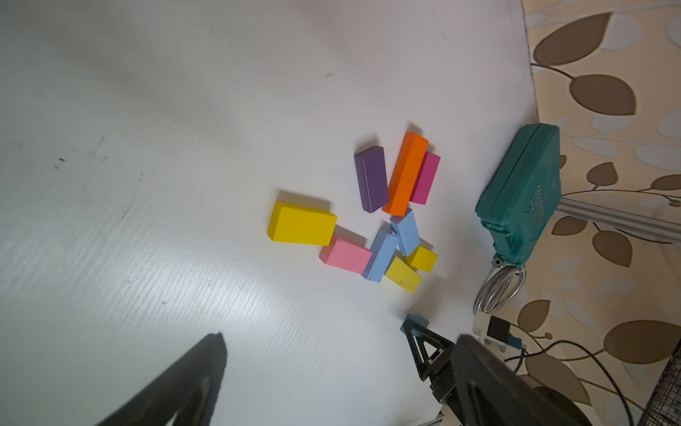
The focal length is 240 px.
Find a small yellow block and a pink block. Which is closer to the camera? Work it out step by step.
Small yellow block: at (301, 225), depth ≈ 21.0 cm
Pink block: at (431, 160), depth ≈ 28.8 cm
Comparison: 21.0 < 28.8
Closer: small yellow block
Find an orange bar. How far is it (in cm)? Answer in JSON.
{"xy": [412, 151], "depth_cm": 26.6}
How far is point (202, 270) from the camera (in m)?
0.187
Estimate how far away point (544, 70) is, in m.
0.418
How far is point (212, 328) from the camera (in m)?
0.207
